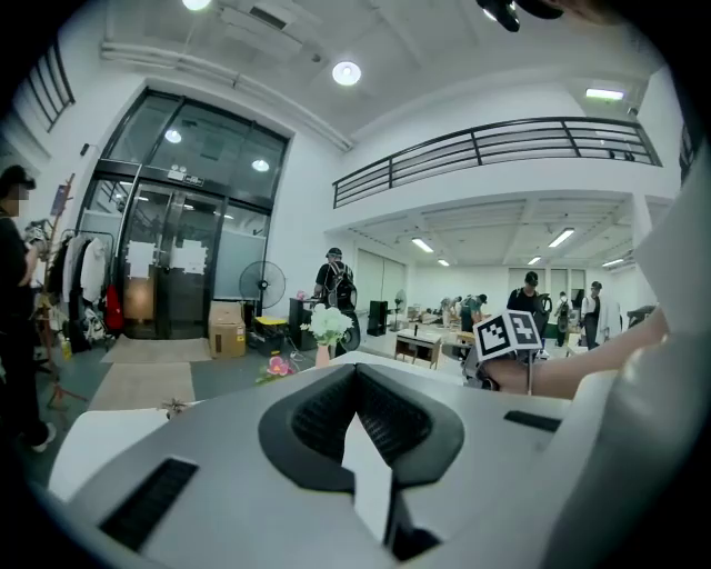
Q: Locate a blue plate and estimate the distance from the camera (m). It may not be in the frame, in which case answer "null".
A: null
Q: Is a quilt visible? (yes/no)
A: no
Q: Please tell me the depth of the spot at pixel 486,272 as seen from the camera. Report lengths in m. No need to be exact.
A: 5.6
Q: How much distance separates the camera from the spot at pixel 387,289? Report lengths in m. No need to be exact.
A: 6.6
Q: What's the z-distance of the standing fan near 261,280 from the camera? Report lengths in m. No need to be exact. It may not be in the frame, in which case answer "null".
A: 2.7
